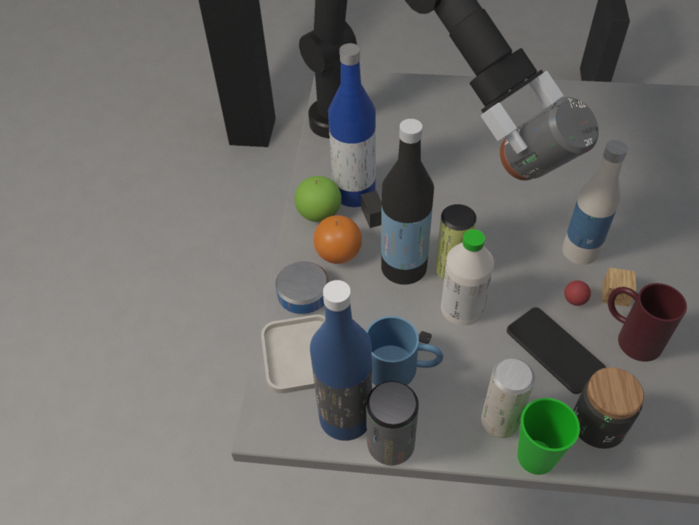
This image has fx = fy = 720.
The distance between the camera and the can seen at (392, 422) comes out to 0.887 meters.
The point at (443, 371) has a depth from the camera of 1.067 meters.
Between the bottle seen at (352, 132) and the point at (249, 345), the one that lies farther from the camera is the point at (249, 345).
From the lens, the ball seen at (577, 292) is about 1.105 meters away.
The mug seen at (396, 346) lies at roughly 1.091 meters from the camera.
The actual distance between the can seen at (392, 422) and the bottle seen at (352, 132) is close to 0.478 meters.
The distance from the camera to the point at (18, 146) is 2.571 meters.
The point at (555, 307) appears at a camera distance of 1.133 meters.
